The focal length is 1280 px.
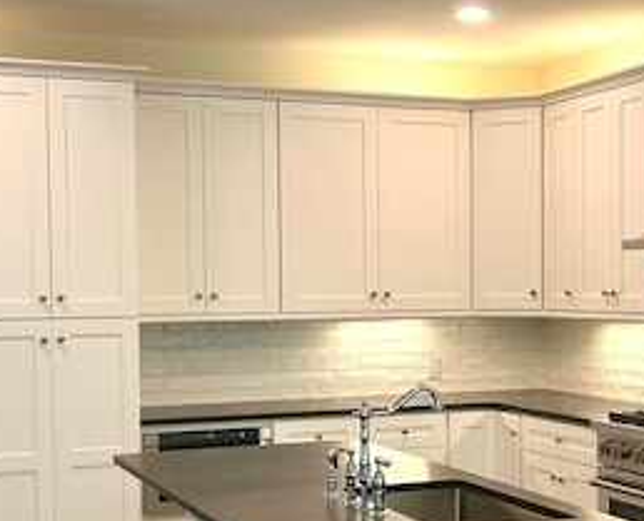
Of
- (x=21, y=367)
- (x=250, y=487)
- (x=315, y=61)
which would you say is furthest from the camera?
(x=315, y=61)

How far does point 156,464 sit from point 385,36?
3005 mm

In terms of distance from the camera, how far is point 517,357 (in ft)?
24.0

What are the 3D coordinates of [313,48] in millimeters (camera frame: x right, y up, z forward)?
(-38, 1125, 6906)

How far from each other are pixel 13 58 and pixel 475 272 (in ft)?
8.36

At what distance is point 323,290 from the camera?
6.64 metres

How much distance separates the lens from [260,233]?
6534mm

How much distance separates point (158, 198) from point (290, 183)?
0.68 m

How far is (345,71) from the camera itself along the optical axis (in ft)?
23.2

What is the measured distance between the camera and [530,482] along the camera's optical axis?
6361mm

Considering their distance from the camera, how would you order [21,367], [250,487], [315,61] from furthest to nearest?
[315,61] > [21,367] > [250,487]

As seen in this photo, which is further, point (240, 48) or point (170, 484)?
point (240, 48)

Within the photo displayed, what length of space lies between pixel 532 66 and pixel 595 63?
614mm

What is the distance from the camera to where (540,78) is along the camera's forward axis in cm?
740

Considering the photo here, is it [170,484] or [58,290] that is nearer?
[170,484]

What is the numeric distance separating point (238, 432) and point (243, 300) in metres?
0.71

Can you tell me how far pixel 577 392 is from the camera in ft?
22.8

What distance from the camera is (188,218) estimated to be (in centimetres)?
643

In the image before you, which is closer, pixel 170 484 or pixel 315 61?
pixel 170 484

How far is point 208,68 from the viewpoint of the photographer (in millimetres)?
6787

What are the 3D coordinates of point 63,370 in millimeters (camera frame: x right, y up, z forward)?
(-1159, -501, 5939)

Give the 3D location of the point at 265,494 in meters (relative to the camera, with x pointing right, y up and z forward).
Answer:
(-0.16, -0.68, 3.70)

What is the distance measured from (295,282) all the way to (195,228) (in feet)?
1.90
